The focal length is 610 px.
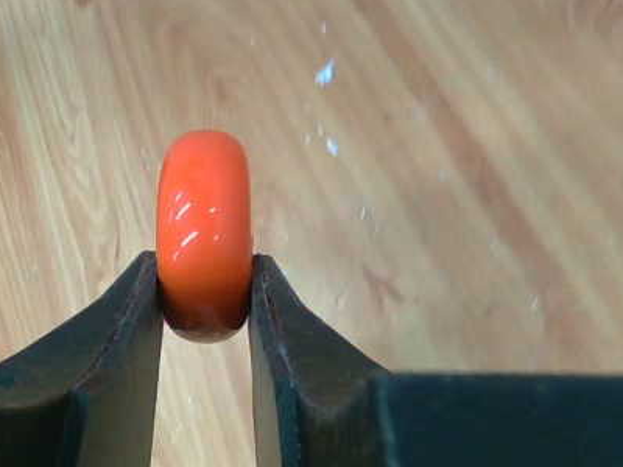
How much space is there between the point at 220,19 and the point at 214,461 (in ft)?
0.77

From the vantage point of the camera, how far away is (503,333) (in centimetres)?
26.9

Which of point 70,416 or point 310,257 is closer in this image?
point 70,416

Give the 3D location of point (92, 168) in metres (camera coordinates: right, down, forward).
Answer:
(-0.123, -0.036, 0.327)

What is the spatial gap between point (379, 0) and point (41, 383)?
0.30 meters

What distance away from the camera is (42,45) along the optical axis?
359 mm

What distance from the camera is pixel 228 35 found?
13.17 inches

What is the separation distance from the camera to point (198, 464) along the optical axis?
27.6cm

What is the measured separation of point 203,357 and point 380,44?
0.18 metres

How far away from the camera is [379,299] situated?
28.1 cm

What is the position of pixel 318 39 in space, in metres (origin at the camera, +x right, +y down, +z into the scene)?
(0.004, -0.105, 0.323)

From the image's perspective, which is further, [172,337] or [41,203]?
[41,203]

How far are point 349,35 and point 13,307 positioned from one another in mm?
233

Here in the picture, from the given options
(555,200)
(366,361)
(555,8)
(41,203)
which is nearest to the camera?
(366,361)

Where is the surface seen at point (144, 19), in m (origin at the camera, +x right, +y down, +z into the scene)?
(-0.101, -0.129, 0.349)

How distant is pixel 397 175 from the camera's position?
11.61 inches

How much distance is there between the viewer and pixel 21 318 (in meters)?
0.31

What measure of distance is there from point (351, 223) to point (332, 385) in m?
0.22

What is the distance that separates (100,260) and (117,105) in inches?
3.62

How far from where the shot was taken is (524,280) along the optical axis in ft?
0.90

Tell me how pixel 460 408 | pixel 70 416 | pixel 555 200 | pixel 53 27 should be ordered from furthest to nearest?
pixel 53 27
pixel 555 200
pixel 70 416
pixel 460 408

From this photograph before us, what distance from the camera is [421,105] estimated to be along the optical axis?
0.30 metres

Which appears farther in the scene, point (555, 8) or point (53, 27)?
point (53, 27)
